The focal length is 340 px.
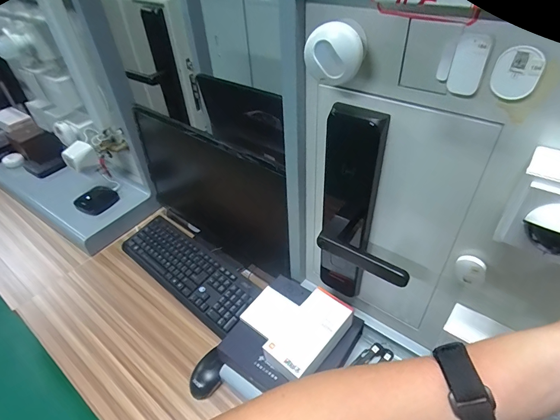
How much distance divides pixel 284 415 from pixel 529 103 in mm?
349

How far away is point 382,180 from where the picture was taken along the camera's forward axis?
497mm

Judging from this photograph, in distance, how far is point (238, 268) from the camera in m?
0.895

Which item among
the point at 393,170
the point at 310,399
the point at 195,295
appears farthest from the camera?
the point at 195,295

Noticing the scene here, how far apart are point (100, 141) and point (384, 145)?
90.0cm

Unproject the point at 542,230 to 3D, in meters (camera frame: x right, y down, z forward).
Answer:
(0.239, 0.018, 0.310)

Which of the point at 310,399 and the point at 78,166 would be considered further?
the point at 78,166

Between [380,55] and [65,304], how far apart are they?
92.5 centimetres

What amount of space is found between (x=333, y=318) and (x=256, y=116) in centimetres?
59.3

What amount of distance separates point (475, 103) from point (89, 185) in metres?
1.095

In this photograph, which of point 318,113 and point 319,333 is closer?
point 318,113

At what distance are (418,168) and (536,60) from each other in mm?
177

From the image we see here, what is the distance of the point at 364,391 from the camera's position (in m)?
0.241

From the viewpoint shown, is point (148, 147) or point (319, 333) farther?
point (148, 147)

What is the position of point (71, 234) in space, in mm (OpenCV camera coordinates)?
(-629, 74, 1024)

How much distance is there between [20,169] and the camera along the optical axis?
128.1 centimetres

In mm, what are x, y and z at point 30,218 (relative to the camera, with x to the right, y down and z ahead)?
(-859, 29, 1170)

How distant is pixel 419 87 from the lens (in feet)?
1.245

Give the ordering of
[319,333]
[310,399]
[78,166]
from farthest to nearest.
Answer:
[78,166], [319,333], [310,399]

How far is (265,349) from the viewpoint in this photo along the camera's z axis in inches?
22.55

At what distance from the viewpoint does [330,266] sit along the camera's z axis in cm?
63.0

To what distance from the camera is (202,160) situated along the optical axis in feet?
3.635

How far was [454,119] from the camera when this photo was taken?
377 millimetres
